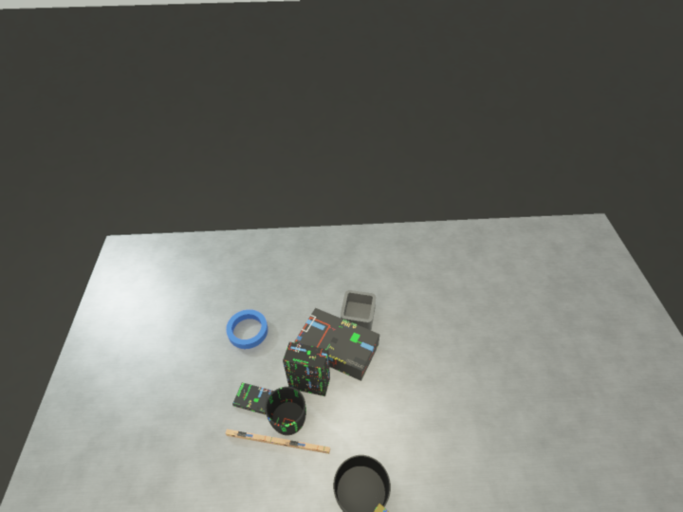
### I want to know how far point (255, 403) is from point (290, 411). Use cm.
8 cm

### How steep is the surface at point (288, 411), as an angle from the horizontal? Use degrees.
0°

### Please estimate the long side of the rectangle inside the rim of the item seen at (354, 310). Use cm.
7 cm

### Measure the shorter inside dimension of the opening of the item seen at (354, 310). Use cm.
7 cm

